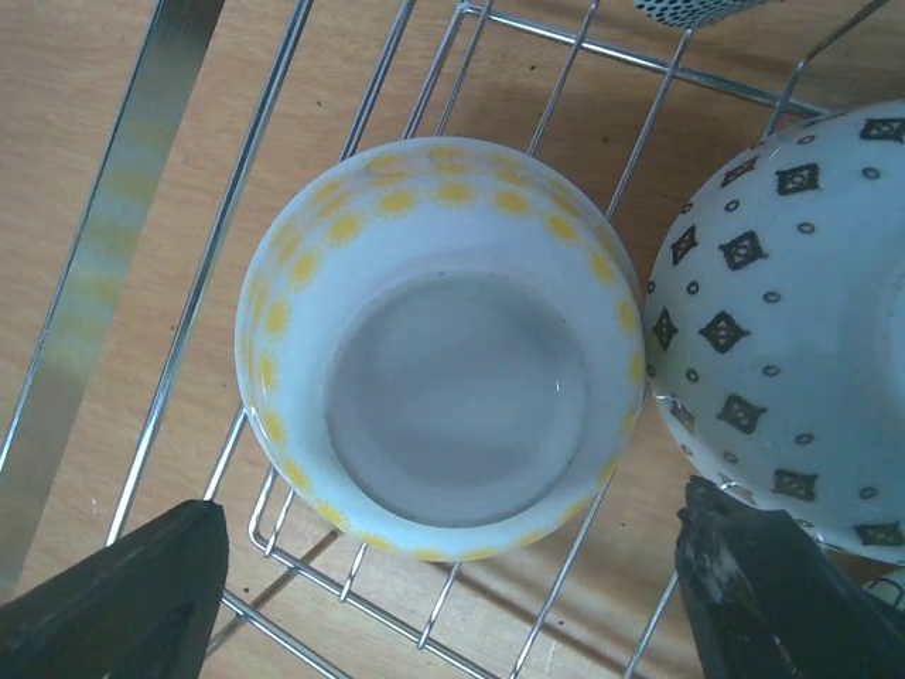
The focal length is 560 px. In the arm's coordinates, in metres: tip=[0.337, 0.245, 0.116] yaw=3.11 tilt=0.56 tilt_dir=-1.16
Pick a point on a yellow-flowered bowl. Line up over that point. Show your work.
Yellow-flowered bowl: at (454, 381)
Where the gripper would land: (479, 502)
Error right in the image ~ -0.005 m
Error up in the image ~ 0.026 m
Image right, in the arm's axes = (cos(yaw), sin(yaw)) = (cos(3.11), sin(3.11)) = (-1.000, 0.032)
Image up, in the arm's axes = (-sin(yaw), cos(yaw)) = (-0.032, -1.000)
Move = error right * image right + error up * image up = -0.005 * (-1.000, 0.032) + 0.026 * (-0.032, -1.000) = (0.004, -0.026) m
Target = tip + move = (0.337, 0.245) + (0.004, -0.026) = (0.341, 0.219) m
Length of the move = sqrt(0.004**2 + (-0.026)**2) = 0.026 m
Already lined up (within 0.02 m)? 0.026 >= 0.02, so no
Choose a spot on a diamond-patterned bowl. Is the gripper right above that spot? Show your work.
Diamond-patterned bowl: at (793, 341)
Where the gripper would land: (479, 502)
Error right in the image ~ 0.062 m
Error up in the image ~ 0.034 m
Image right, in the arm's axes = (cos(yaw), sin(yaw)) = (cos(3.11), sin(3.11)) = (-1.000, 0.032)
Image up, in the arm's axes = (-sin(yaw), cos(yaw)) = (-0.032, -1.000)
Move = error right * image right + error up * image up = 0.062 * (-1.000, 0.032) + 0.034 * (-0.032, -1.000) = (-0.063, -0.032) m
Target = tip + move = (0.337, 0.245) + (-0.063, -0.032) = (0.274, 0.213) m
Length of the move = sqrt((-0.063)**2 + (-0.032)**2) = 0.071 m
Lined up (within 0.02 m)? 0.071 >= 0.02, so no
